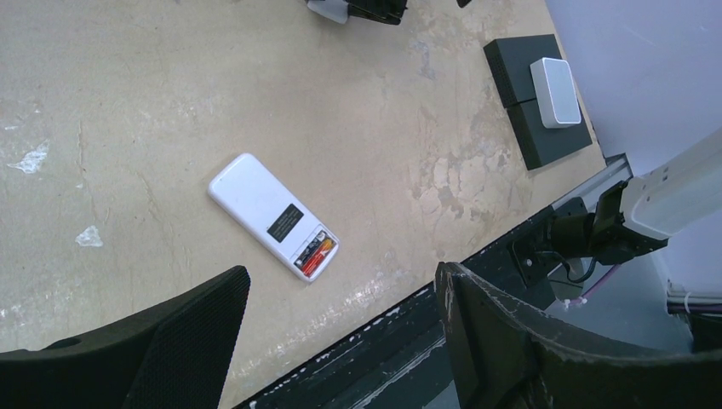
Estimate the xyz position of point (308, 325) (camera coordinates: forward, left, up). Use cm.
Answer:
(36.0, 5.7, -11.6)

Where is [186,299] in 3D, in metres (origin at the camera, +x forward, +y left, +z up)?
(0.101, 0.050, -0.025)

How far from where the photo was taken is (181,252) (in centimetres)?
31.5

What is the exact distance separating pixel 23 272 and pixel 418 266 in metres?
0.357

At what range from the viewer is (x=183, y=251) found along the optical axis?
316 millimetres

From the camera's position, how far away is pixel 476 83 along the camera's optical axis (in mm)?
537

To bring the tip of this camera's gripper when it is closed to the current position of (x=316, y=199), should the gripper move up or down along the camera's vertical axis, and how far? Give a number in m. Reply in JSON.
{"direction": "up", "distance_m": 0.033}

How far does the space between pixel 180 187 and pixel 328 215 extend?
5.61 inches

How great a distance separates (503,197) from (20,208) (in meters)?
0.524

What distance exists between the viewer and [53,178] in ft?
0.917

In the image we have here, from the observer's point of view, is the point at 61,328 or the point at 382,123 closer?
the point at 61,328

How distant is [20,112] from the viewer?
0.276 metres

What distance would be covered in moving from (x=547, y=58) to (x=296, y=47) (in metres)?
0.386

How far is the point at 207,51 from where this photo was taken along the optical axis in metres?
0.352

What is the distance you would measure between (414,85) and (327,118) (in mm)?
140

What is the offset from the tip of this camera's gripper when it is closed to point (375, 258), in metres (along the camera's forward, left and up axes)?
(0.261, -0.017, -0.032)

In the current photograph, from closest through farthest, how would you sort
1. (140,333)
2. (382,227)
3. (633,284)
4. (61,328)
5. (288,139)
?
(140,333), (61,328), (288,139), (382,227), (633,284)

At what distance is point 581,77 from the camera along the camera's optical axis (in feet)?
2.334

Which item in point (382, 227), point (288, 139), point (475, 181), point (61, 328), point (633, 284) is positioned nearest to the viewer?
point (61, 328)

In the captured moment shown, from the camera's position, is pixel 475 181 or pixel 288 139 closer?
pixel 288 139

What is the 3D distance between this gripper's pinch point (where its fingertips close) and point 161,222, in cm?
23.4

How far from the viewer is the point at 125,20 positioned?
32.1 centimetres

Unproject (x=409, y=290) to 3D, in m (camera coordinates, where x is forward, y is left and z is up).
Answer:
(0.425, -0.049, -0.095)

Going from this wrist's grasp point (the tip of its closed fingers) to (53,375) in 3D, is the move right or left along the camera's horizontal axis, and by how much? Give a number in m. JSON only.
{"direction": "left", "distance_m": 0.037}

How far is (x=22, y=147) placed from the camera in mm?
273

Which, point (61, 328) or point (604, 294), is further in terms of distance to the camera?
point (604, 294)

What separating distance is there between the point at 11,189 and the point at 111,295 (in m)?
0.104
